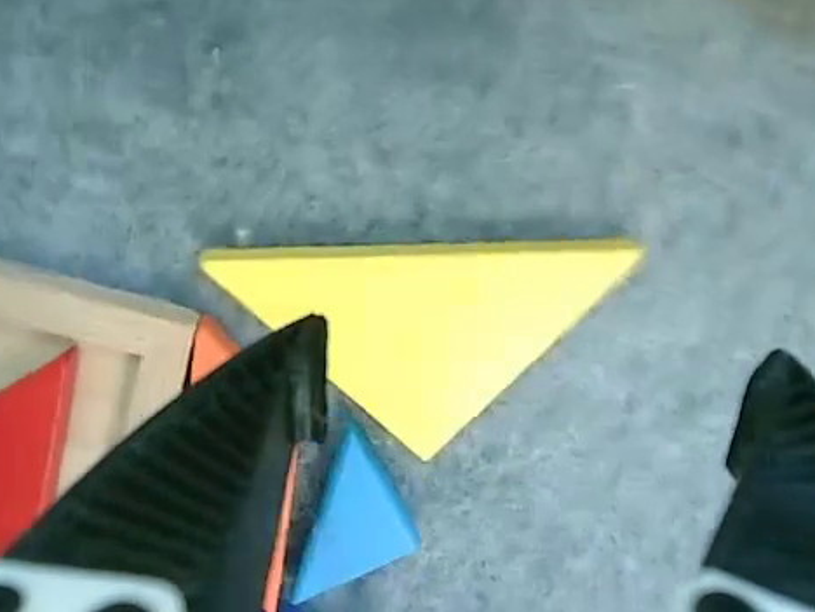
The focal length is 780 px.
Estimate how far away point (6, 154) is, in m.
0.170
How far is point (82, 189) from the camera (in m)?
0.172
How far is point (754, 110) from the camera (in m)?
0.176
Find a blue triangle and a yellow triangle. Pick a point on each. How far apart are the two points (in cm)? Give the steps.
Blue triangle: pixel (352, 516), depth ≈ 18.3 cm
Yellow triangle: pixel (429, 316), depth ≈ 17.2 cm
Offset across the image ≈ 5.1 cm
Depth offset = 18.3 - 17.2 = 1.1 cm
Total distance = √(offset across the image² + depth offset²) = √(5.1² + 1.1²) = 5.2 cm
